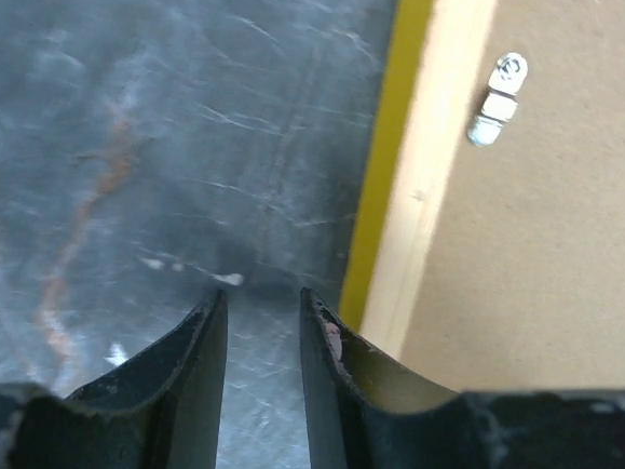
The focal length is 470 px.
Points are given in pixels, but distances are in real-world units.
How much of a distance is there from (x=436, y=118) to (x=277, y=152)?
0.046 metres

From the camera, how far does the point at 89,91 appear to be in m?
0.114

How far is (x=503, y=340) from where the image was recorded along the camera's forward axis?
0.179 meters

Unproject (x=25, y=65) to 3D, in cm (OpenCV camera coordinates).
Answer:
(-7.1, -4.2, 10.9)

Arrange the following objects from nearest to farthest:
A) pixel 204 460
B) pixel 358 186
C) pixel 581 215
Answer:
1. pixel 204 460
2. pixel 358 186
3. pixel 581 215

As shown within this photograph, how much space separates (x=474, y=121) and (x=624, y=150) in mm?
55

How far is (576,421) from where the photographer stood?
3.4 centimetres

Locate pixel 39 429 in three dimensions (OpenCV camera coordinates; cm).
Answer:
(-2.0, 1.4, 3.1)

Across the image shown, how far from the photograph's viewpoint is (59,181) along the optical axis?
122 mm

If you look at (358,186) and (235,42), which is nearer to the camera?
(235,42)

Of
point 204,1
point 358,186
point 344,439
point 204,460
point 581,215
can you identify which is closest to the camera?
point 344,439

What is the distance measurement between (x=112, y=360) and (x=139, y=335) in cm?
1.4

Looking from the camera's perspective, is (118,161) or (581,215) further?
(581,215)

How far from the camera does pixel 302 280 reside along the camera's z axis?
0.501ft

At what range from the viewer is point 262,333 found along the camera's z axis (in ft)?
0.521

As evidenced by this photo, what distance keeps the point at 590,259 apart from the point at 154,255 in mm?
151

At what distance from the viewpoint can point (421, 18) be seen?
0.402ft

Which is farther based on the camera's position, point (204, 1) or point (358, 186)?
point (358, 186)

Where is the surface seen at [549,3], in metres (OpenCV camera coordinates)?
(0.062, -0.061, 0.129)

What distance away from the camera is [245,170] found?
0.132 meters

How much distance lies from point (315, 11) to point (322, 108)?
0.080 feet

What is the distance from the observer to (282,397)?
0.568ft
